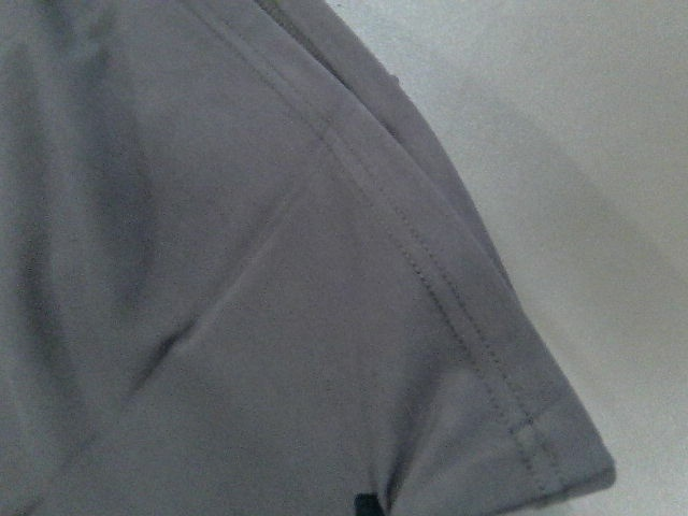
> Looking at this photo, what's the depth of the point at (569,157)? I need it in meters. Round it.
0.20 m
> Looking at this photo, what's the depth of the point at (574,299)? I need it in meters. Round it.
0.20 m
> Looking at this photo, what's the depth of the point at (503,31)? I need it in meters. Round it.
0.20 m
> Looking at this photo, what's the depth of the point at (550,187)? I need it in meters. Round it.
0.20 m
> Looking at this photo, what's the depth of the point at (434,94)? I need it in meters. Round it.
0.20 m
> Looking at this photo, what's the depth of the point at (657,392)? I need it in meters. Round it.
0.19 m
